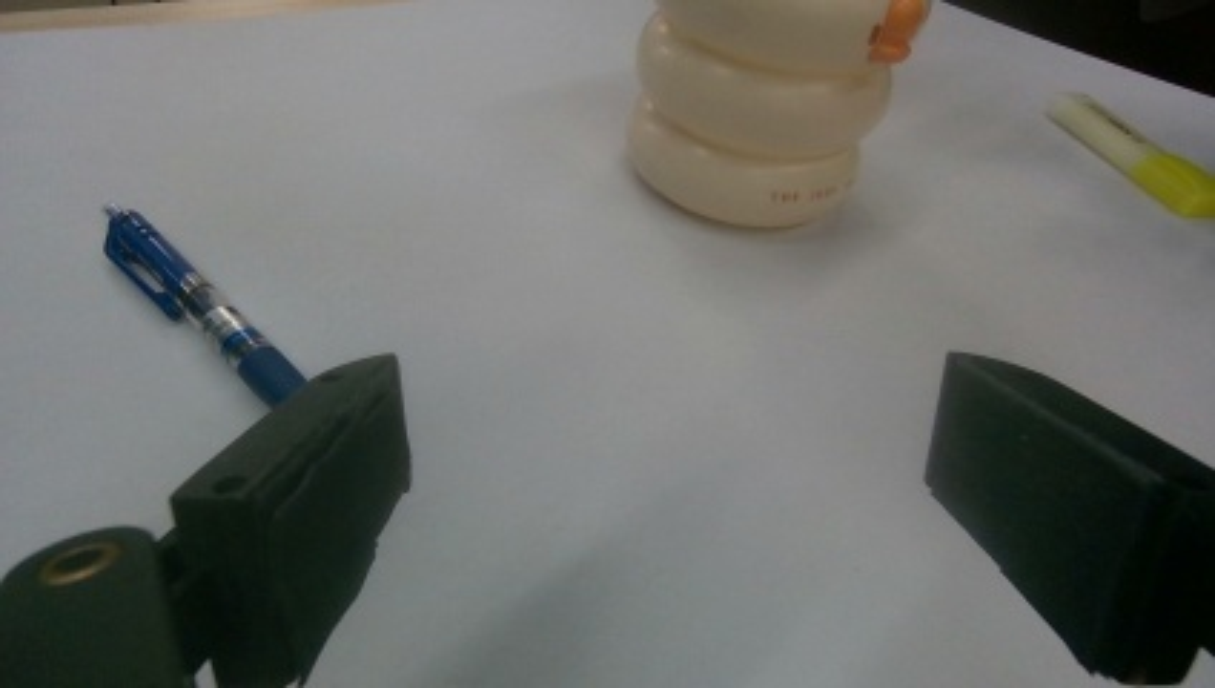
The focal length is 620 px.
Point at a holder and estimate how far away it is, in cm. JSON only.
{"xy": [760, 121], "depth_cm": 22.0}
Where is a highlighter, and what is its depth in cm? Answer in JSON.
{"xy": [1139, 156], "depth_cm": 33.9}
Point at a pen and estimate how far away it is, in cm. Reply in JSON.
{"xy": [202, 293], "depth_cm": 18.7}
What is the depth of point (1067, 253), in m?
0.28
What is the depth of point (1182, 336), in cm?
24.5
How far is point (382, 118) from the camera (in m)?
0.29
